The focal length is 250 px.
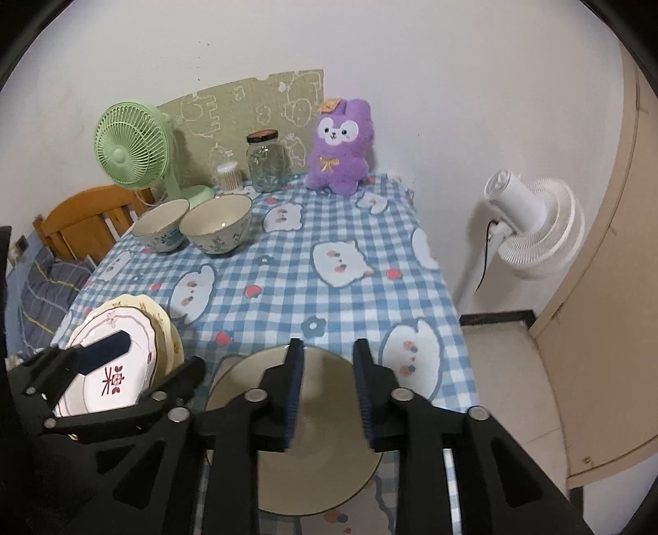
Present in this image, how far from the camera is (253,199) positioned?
1.756ft

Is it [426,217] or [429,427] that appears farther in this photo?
[426,217]

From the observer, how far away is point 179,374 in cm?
11.3

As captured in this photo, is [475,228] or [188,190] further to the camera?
[475,228]

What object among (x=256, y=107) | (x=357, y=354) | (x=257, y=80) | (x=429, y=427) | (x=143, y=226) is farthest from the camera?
(x=256, y=107)

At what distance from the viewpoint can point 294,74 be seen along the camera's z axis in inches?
16.79

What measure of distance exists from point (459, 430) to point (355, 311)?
238mm

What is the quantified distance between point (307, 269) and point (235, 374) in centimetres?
21.1

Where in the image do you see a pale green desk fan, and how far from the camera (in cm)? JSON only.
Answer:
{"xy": [132, 148], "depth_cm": 32.6}

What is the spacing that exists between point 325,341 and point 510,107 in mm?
732

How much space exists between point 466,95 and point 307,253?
55.6 cm

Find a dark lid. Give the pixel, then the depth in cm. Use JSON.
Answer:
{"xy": [262, 136], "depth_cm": 45.8}

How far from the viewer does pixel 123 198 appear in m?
0.592

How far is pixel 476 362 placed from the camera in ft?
3.147

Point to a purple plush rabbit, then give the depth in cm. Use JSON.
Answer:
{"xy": [341, 154], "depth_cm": 46.7}

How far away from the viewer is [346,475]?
4.86 inches

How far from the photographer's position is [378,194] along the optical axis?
0.510m

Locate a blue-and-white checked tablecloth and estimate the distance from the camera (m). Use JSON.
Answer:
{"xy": [329, 287], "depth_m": 0.331}

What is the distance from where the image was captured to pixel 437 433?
5.8 cm

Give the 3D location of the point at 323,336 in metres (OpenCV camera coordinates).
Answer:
(-0.004, 0.060, 0.279)

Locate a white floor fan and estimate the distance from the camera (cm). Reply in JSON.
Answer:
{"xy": [534, 224], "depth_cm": 43.7}

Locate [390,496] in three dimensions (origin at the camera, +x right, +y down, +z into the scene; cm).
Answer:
(5.4, 18.2, 15.4)
